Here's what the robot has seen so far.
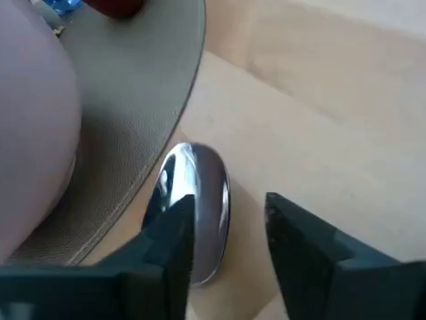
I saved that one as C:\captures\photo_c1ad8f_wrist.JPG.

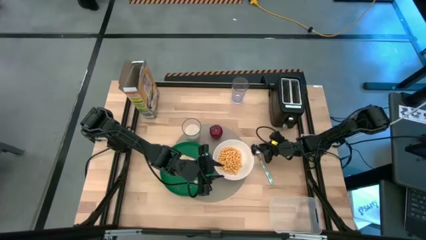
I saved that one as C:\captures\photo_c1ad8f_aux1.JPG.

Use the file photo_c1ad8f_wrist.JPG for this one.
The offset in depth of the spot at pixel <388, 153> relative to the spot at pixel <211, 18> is -80 mm.
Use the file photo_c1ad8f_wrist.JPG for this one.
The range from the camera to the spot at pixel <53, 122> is 119 mm.
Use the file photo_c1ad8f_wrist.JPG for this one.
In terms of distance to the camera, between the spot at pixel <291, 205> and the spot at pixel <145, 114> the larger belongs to the spot at pixel <145, 114>.
